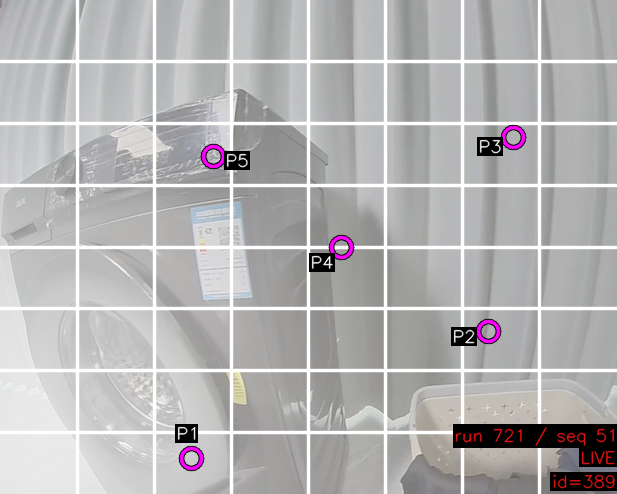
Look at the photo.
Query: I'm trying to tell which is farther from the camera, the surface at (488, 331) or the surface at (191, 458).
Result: The surface at (488, 331).
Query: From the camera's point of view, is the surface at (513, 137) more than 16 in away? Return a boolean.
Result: True
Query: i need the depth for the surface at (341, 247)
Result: 34.5 in.
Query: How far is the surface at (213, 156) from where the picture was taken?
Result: 13.5 in.
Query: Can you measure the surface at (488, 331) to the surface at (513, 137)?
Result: 24.6 in.
